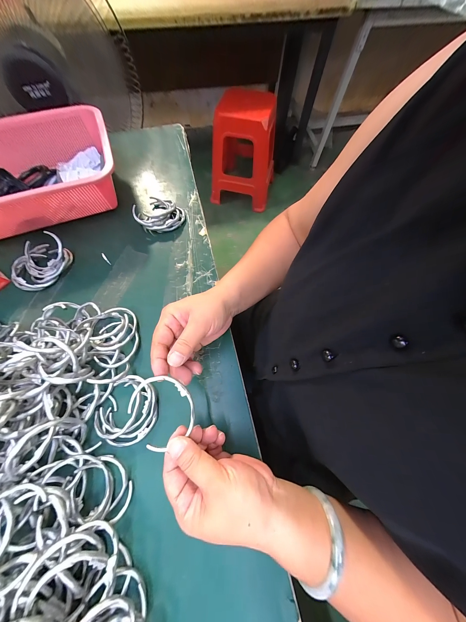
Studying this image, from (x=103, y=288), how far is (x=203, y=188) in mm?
1488

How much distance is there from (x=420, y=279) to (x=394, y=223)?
0.046 metres

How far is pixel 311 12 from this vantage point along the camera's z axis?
2.916 feet

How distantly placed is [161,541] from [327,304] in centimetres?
30.2

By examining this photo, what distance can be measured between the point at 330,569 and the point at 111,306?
0.375 meters

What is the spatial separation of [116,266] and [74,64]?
0.648 meters

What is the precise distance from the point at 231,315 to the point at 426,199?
0.669 ft

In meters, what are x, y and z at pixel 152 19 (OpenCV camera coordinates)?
(-0.289, -1.049, 0.725)

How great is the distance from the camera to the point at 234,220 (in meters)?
1.331

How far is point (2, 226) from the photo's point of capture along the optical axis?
13.01 inches

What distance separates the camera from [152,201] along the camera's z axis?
386mm

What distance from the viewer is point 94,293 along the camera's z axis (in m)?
0.324

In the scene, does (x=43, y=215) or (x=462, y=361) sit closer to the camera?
(x=462, y=361)

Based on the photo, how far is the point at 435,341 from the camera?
13.2 cm

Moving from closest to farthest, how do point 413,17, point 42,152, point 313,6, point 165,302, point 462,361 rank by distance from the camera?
point 462,361 < point 165,302 < point 42,152 < point 313,6 < point 413,17

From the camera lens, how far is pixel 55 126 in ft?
1.241

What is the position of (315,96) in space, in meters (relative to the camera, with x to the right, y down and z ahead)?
(0.598, -1.553, 1.460)

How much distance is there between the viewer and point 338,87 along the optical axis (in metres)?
1.395

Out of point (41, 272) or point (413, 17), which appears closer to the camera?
point (41, 272)

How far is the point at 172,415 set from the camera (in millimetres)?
259

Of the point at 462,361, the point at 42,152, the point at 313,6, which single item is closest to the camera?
the point at 462,361

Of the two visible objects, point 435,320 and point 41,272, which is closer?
point 435,320

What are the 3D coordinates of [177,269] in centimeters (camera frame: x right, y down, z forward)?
(-9.3, -7.0, 34.0)
